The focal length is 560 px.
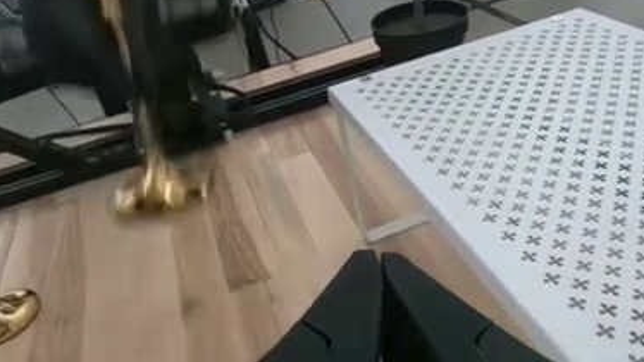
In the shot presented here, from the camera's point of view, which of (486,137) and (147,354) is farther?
(147,354)

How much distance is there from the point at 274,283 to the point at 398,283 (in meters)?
0.42

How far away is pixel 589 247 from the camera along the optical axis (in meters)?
0.25

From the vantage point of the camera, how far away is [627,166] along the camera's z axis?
0.29 meters

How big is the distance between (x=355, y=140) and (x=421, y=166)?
350 millimetres

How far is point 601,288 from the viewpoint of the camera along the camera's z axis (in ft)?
0.75

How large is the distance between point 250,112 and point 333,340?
69.9 centimetres

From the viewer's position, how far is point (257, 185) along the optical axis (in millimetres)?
634

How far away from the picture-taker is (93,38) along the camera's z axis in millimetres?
309

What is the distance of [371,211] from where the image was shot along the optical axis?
0.56m

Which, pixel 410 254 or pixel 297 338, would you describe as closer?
pixel 297 338

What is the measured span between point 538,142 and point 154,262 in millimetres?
384

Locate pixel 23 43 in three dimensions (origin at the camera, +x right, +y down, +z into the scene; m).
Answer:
(-0.170, -0.078, 0.319)

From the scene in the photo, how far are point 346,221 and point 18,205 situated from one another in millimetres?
430

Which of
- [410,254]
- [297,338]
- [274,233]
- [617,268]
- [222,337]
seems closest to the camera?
[297,338]

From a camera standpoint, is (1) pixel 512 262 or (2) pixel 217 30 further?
(2) pixel 217 30

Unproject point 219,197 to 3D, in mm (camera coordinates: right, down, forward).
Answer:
(-114, 18, 628)

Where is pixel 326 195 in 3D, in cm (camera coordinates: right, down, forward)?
(0.5, 1.6, 59.2)

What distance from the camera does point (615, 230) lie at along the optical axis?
0.830ft

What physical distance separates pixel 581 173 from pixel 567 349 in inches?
4.63

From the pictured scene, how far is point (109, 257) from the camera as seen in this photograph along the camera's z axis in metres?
0.57

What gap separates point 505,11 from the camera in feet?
10.28

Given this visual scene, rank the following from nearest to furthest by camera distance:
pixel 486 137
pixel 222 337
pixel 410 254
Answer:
pixel 486 137, pixel 222 337, pixel 410 254
